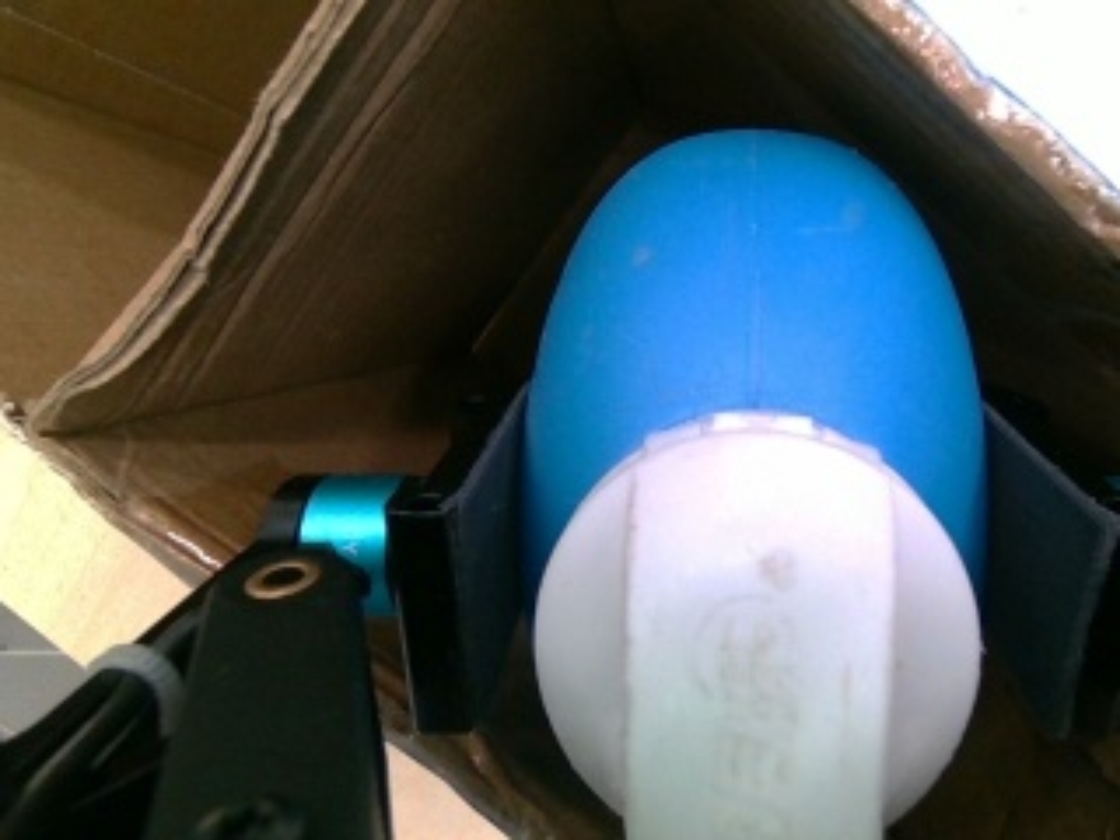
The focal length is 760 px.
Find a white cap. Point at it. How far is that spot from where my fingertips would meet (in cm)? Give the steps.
Where the fingertips would meet: pixel (737, 470), depth ≈ 11.4 cm
White cap: pixel (757, 635), depth ≈ 5.7 cm
Ahead = object depth - fingertip depth = 5.7 - 11.4 = -5.7 cm
Right of the fingertips ≈ -0.3 cm
Down from the fingertips ≈ 0.9 cm
Distance = sqrt(ahead^2 + right^2 + down^2) = sqrt((-5.7)^2 + (-0.3)^2 + 0.9^2) = 5.8 cm
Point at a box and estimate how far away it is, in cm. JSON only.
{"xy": [267, 190], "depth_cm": 8.4}
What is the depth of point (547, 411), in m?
0.087
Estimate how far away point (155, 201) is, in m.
0.164
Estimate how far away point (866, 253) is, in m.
0.086
